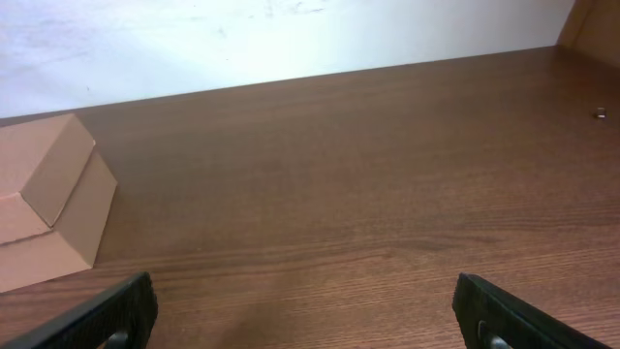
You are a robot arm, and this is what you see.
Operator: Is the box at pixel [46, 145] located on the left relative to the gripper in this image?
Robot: yes
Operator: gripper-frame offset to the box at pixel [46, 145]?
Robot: left 24.0cm / down 2.4cm / forward 19.6cm
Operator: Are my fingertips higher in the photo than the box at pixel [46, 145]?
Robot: no
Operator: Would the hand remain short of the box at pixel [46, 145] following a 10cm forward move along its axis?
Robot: yes
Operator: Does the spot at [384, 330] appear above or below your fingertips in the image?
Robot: below
